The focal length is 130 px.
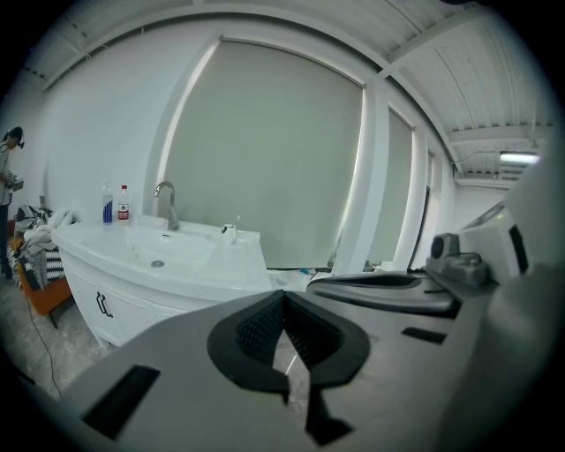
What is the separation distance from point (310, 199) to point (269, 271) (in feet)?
2.324

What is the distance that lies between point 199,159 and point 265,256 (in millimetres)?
883

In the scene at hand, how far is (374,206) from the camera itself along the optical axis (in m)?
1.037

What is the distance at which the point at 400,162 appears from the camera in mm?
1290

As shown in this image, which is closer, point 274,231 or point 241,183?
point 241,183

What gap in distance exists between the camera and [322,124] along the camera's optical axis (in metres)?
0.962

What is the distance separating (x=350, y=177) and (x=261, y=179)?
842mm

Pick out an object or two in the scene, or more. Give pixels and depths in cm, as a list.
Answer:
- cup (229, 231): 63.6 cm

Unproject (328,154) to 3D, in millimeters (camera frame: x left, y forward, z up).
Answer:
(-393, 1037, 616)

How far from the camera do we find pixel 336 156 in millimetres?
1065

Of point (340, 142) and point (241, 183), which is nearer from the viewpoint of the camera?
point (241, 183)

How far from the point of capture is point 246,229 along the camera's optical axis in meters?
0.983

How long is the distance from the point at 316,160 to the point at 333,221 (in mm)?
566

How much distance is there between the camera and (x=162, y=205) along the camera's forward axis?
75.0 centimetres

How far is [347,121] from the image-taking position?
40.05 inches

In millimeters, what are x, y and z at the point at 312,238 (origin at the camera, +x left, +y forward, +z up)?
(-267, 1177, -122)

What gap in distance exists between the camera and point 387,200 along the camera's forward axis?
131.7 centimetres

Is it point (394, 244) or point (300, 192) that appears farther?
point (394, 244)
